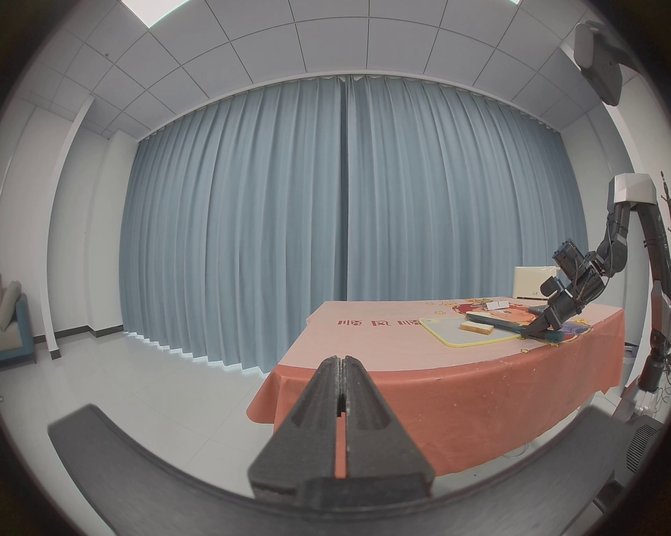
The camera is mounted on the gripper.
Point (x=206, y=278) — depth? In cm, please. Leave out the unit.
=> 136.3
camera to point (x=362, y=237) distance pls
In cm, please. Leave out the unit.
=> 127.3
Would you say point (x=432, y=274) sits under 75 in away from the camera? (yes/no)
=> Yes
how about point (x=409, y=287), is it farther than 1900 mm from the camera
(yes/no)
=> No
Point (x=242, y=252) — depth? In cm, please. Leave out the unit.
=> 134.4
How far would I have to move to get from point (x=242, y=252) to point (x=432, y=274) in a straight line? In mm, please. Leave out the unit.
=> 1464
